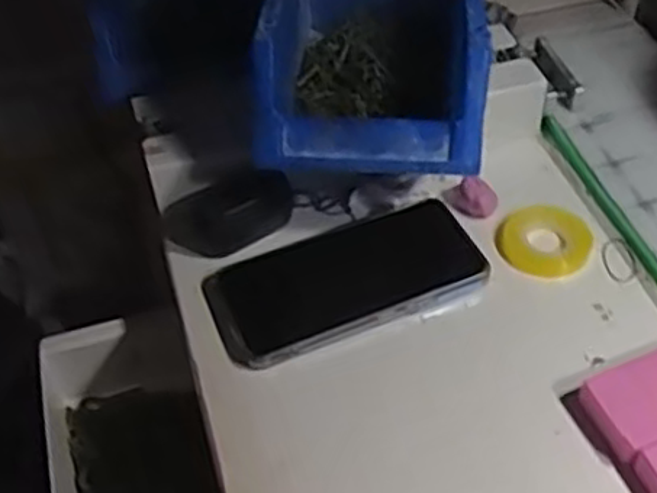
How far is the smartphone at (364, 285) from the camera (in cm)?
49.4
